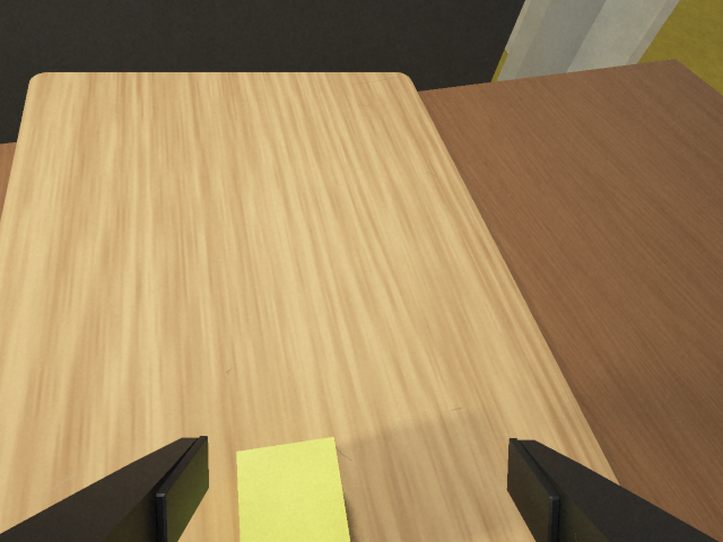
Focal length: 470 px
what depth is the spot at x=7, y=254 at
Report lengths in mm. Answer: 240 mm
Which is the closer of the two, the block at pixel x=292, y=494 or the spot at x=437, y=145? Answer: the block at pixel x=292, y=494
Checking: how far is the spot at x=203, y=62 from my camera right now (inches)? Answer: 22 in
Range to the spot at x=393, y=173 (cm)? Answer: 32 cm
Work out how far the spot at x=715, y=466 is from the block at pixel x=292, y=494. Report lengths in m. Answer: 0.22 m
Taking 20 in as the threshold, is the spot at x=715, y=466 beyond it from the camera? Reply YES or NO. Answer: NO
